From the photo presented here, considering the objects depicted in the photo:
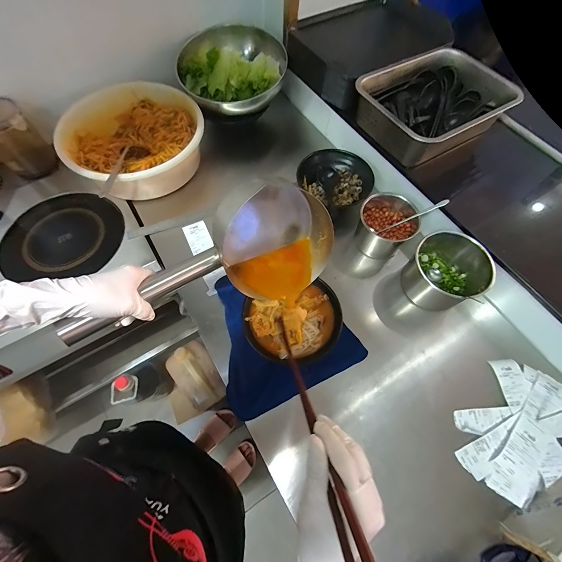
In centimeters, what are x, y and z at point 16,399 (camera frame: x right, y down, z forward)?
(-80.7, 36.0, 85.2)

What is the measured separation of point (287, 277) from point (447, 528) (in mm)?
515

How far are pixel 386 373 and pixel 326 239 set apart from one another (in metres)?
0.719

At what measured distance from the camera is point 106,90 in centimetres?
76.6

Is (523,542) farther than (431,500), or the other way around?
(431,500)

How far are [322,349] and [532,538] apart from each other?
40.9cm

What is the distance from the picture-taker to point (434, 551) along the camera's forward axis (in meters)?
0.470

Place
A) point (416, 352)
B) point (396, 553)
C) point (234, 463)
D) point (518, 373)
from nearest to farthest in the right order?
1. point (396, 553)
2. point (518, 373)
3. point (416, 352)
4. point (234, 463)

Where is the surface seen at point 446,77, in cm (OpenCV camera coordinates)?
(43.6, -53.3, 73.4)

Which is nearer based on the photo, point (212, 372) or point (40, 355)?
point (40, 355)

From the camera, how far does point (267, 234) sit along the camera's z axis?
0.541 metres

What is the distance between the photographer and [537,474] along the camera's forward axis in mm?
474

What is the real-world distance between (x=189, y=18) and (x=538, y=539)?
127.0cm

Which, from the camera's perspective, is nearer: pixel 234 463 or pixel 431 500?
pixel 431 500

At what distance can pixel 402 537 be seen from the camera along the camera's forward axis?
49.4 centimetres

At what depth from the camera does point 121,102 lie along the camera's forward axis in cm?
79.6

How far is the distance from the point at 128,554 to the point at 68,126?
909 millimetres

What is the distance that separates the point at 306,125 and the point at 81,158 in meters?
0.765

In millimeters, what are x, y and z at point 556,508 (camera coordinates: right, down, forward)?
(430, 355, 436)

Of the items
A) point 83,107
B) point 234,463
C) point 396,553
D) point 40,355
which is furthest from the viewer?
point 234,463

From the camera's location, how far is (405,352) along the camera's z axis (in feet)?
3.399

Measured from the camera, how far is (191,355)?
1.041 metres

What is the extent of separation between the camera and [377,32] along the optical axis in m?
0.935
